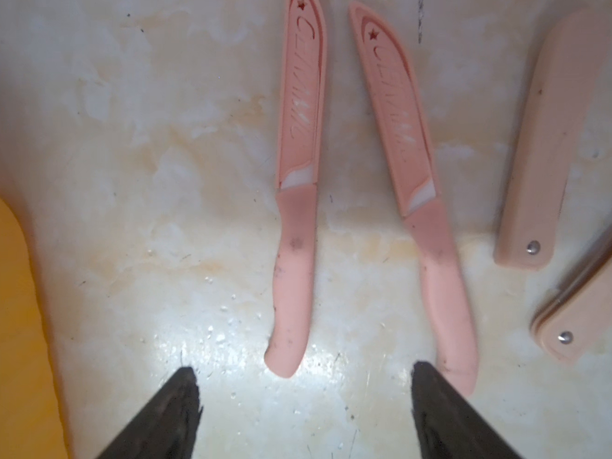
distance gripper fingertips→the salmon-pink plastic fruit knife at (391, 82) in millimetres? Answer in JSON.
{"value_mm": 121}
